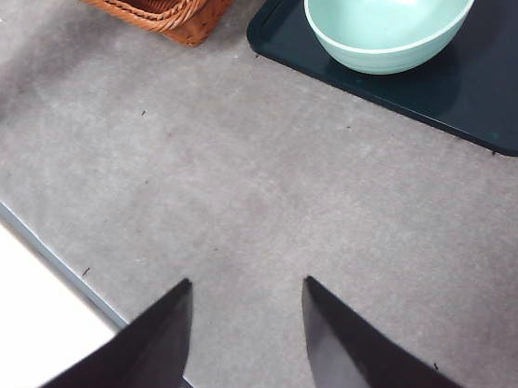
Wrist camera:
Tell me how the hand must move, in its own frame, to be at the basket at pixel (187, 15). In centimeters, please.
5.0 cm to the left, 8.2 cm up, 28.6 cm forward
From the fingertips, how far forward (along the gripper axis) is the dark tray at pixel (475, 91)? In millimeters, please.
215 mm
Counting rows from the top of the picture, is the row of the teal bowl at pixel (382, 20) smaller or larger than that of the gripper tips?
smaller
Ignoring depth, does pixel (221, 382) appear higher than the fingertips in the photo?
no
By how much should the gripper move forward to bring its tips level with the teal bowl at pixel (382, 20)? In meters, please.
0.288 m
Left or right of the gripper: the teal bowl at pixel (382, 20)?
right
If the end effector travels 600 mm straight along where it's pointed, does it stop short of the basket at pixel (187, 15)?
no
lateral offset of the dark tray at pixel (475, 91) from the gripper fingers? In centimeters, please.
17.0 cm to the right
